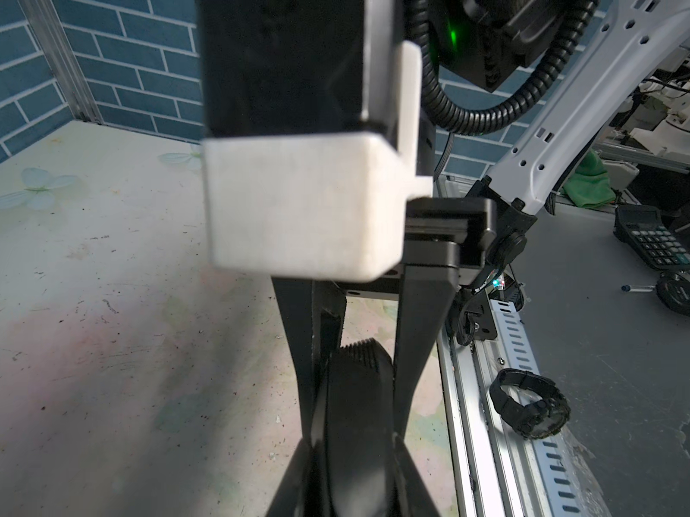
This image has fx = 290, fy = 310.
I want the depth gap: how far behind the spot at (149, 324) is the spot at (528, 291)?
[A] 21 cm [B] 13 cm
[B]
Find the distance between the spot at (208, 322) and the camera.
[A] 63 cm [B] 35 cm
[B]
Estimate the distance that separates the spot at (208, 322) and the spot at (664, 294).
[A] 114 cm [B] 31 cm [C] 74 cm [D] 48 cm
[C]
Tell which is farther away: the spot at (664, 294) or the spot at (409, 396).
[A] the spot at (409, 396) [B] the spot at (664, 294)
[B]
How far off is the spot at (489, 334) from whoever took this picture?
[A] 93 cm [B] 39 cm [C] 60 cm [D] 25 cm
[B]
What is the depth value of the spot at (580, 446)?
[A] 31 cm [B] 64 cm
[A]
I'm wondering how far the spot at (489, 334) is from the spot at (409, 396).
[A] 4 cm [B] 33 cm [C] 16 cm [D] 8 cm
[B]
